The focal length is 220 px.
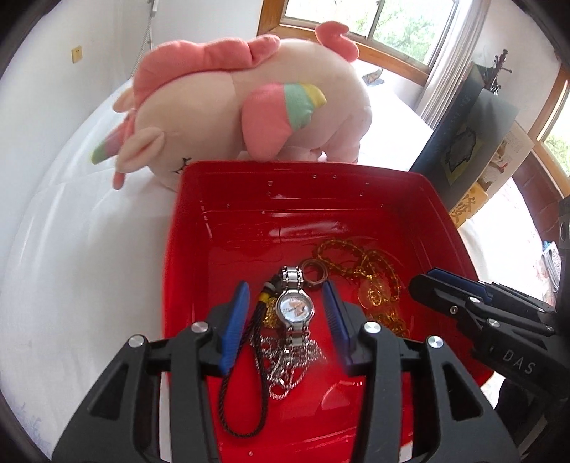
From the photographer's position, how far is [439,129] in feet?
0.54

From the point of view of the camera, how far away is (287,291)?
170 millimetres

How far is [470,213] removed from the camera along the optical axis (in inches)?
9.72

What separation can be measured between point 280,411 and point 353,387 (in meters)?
0.06

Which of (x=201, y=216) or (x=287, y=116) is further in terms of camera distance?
(x=201, y=216)

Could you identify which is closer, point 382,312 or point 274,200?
point 382,312

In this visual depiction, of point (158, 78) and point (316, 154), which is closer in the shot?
point (158, 78)

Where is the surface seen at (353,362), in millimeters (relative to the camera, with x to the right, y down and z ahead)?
(23, 45, 64)

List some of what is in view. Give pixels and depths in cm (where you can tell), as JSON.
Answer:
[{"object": "black cord", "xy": [242, 392]}, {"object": "silver chain", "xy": [289, 363]}, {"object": "pink plush unicorn", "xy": [249, 107], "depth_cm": 14.9}, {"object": "red tray", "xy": [185, 249], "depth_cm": 15.7}, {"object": "silver watch", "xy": [296, 308], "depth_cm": 16.2}]

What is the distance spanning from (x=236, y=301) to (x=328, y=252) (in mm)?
134

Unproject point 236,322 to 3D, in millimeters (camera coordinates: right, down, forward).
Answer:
(-22, 39, 89)

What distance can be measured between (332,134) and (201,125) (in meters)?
0.14

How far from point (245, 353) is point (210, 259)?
89 mm

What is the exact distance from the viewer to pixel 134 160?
0.419 feet

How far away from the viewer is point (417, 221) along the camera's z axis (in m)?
0.23

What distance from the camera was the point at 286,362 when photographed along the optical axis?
0.485ft

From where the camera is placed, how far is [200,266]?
0.18 meters

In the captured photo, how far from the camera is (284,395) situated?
0.14 meters
